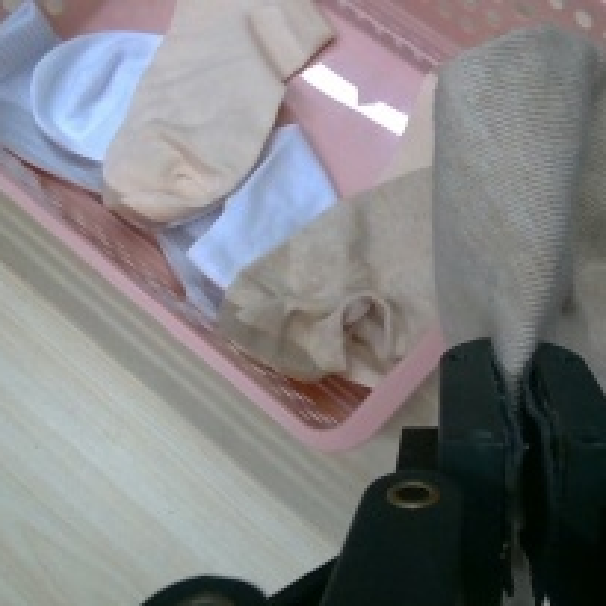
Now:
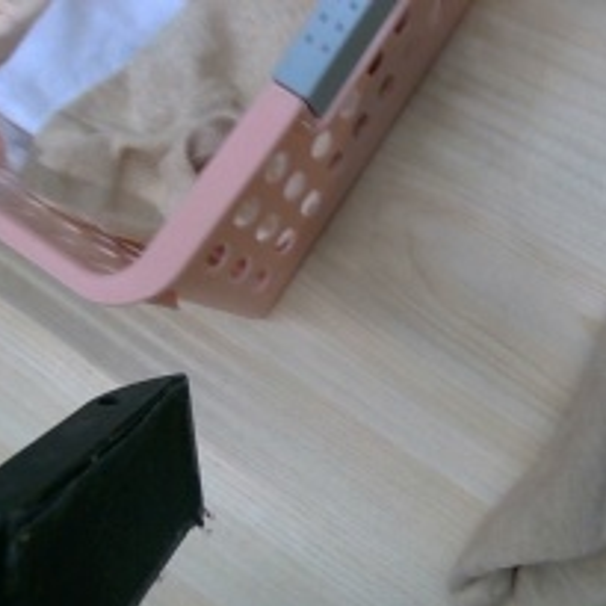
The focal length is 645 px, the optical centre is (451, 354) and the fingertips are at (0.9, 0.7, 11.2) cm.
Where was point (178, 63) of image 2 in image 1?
[334, 248]
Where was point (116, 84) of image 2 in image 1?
[281, 253]
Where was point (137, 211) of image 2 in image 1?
[295, 355]
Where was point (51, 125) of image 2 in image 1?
[238, 284]
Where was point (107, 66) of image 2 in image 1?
[273, 236]
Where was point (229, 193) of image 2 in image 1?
[415, 383]
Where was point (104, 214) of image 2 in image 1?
[277, 358]
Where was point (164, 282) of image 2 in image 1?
[360, 439]
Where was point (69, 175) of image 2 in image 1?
[255, 328]
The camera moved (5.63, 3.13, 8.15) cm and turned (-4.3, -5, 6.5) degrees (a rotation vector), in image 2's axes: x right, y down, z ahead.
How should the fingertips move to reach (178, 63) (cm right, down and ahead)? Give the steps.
Same point in image 1: (334, 248)
Lens distortion: small
Corrected for the turn = (334, 248) rotated by (4.3, 5, -6.5) degrees = (376, 210)
Parallax in x = 376 − 178 = 198 px
Pixels from centre = 376 − 451 = -75 px
Depth = (focal length × move right − pixels from centre × move ahead) ÷ parallax = (645 × 5.63 − (-75) × 8.15) ÷ 198 = (3631.35 − (-611.25)) ÷ 198 = 4242.6 ÷ 198 = 21.4 cm
Right of the camera = (x − centre x) × depth ÷ focal length = (178 − 451) × 21.4 ÷ 645 = -9.1 cm
Down from the camera = (y − centre y) × depth ÷ focal length = (63 − 354) × 21.4 ÷ 645 = -9.7 cm
From the fingertips = (right, down, depth) − fingertips = (-9.1, -9.7, 21.4) − (0.9, 0.7, 11.2) = (-10.0, -10.4, 10.2) cm
Would closing now pinch that exact spot? no
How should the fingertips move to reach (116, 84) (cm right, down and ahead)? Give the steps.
Same point in image 1: (281, 253)
Lens distortion: small
Corrected for the turn = (281, 253) rotated by (4.3, 5, -6.5) degrees = (325, 222)
Parallax in x = 325 − 116 = 209 px
Pixels from centre = 325 − 451 = -126 px
Depth = (focal length × move right − pixels from centre × move ahead) ÷ parallax = (645 × 5.63 − (-126) × 8.15) ÷ 209 = (3631.35 − (-1026.9)) ÷ 209 = 4658.25 ÷ 209 = 22.3 cm
Right of the camera = (x − centre x) × depth ÷ focal length = (116 − 451) × 22.3 ÷ 645 = -11.6 cm
Down from the camera = (y − centre y) × depth ÷ focal length = (84 − 354) × 22.3 ÷ 645 = -9.3 cm
From the fingertips = (right, down, depth) − fingertips = (-11.6, -9.3, 22.3) − (0.9, 0.7, 11.2) = (-12.5, -10.0, 11.1) cm
Would closing now pinch that exact spot? no
